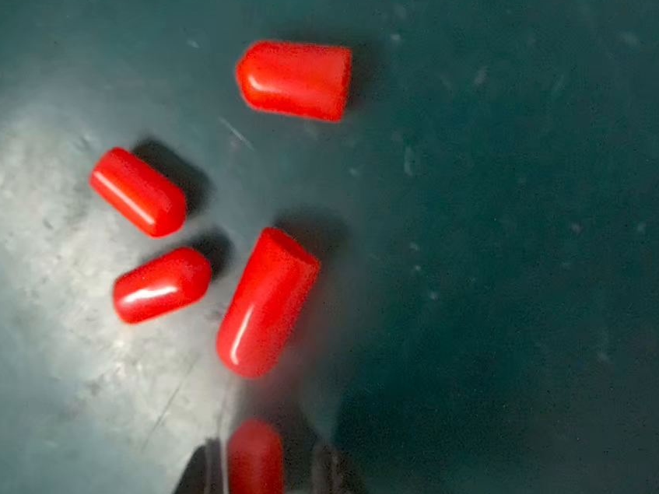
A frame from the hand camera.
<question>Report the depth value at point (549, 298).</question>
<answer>4 inches</answer>
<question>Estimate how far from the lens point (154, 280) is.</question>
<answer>4 inches</answer>
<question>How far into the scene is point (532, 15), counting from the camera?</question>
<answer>4 inches</answer>
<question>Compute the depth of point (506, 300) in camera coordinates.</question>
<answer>4 inches</answer>
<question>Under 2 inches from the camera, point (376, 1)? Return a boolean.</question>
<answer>False</answer>
